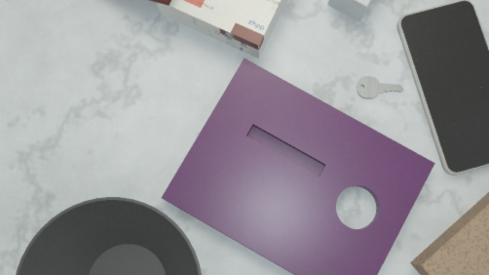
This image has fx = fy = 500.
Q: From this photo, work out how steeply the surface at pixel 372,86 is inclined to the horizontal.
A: 0°.
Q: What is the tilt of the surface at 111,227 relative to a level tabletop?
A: 55°.
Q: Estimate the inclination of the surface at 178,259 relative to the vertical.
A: 34°.
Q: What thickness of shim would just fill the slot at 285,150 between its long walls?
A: 0.5 inches.
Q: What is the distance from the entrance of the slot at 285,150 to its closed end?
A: 0.3 inches.
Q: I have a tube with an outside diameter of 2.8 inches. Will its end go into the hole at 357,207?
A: No.
